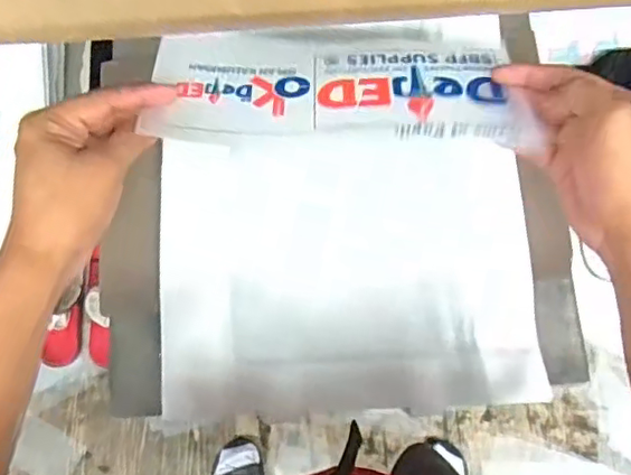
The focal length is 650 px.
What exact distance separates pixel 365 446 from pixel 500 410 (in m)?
0.29

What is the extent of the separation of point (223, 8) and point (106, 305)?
15.49 inches

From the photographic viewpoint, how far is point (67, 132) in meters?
0.40

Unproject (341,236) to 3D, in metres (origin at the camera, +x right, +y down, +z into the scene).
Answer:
(0.022, 0.000, 0.534)

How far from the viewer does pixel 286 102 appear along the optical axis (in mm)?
439

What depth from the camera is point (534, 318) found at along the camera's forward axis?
51.5 centimetres

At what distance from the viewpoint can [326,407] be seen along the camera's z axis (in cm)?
51.0

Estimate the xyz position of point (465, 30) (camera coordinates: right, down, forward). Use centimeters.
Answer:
(13.2, -18.1, 57.3)

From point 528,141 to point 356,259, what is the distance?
17.5 cm

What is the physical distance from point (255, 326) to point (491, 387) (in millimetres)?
187

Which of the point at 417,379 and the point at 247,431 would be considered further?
the point at 247,431

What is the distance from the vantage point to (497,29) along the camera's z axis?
1.876 ft

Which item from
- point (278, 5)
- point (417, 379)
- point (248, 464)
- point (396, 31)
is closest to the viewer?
point (278, 5)

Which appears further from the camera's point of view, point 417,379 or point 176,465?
point 176,465

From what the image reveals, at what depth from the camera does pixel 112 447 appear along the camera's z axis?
133.7cm

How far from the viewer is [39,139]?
1.271 feet

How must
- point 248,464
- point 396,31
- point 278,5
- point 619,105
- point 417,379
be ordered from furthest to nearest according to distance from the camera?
point 248,464 > point 396,31 > point 417,379 > point 619,105 > point 278,5

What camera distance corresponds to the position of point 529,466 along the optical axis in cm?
131.6

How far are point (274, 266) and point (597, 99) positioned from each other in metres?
0.27

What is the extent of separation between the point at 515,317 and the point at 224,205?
0.25 metres

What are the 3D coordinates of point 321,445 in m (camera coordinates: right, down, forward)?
(0.012, 0.421, 1.322)

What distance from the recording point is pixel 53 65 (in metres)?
0.69

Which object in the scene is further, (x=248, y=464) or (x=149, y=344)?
(x=248, y=464)
